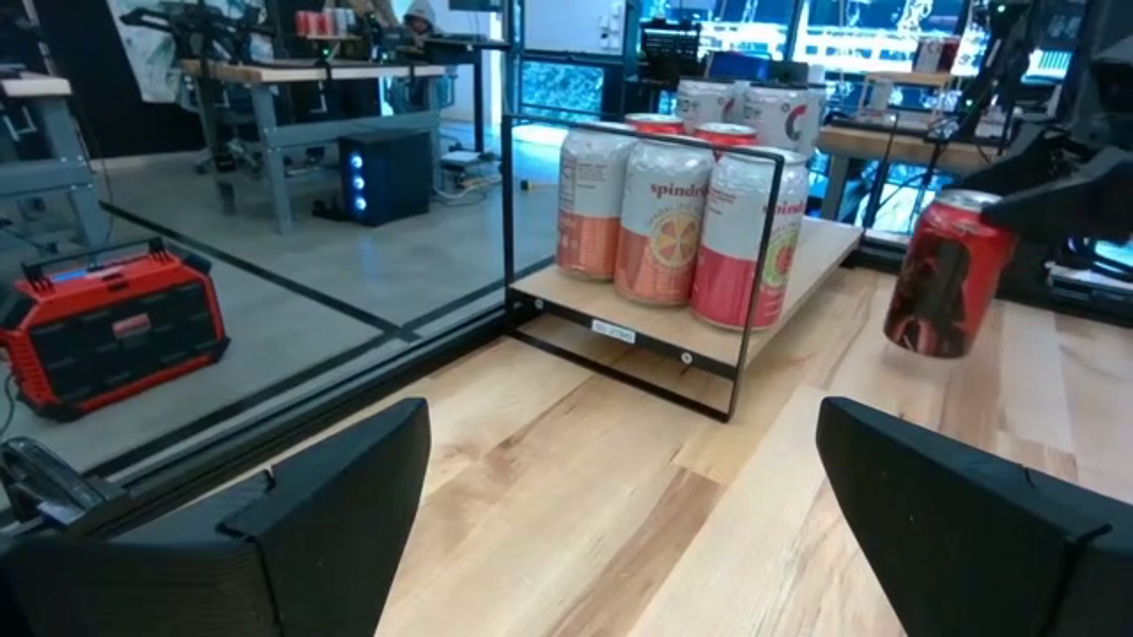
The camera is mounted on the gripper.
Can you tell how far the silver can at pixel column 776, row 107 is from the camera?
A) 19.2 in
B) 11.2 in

A

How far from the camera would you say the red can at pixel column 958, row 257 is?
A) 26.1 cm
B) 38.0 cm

B

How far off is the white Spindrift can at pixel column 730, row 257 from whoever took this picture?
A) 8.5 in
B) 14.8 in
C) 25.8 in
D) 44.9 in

B

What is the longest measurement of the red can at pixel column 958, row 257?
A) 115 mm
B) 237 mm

A

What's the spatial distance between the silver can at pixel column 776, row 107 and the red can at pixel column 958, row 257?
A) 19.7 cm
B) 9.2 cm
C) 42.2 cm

A

